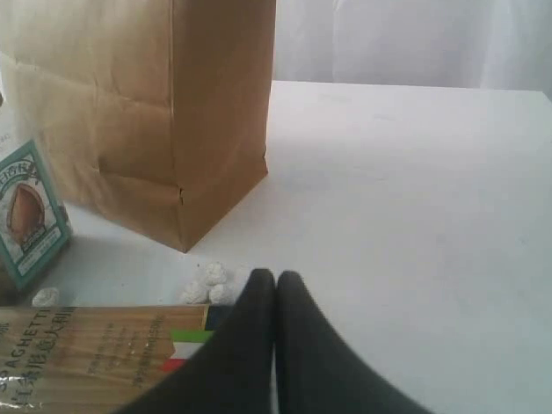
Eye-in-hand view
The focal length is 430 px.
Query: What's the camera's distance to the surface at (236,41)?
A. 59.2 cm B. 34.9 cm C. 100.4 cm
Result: B
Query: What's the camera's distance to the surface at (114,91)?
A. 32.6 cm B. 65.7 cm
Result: A
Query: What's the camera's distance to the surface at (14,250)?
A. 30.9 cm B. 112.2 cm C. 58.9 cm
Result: A
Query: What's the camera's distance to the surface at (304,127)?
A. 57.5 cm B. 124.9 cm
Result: A
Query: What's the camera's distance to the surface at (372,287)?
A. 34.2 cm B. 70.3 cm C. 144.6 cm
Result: A
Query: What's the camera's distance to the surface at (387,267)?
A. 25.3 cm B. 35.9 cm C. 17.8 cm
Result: B
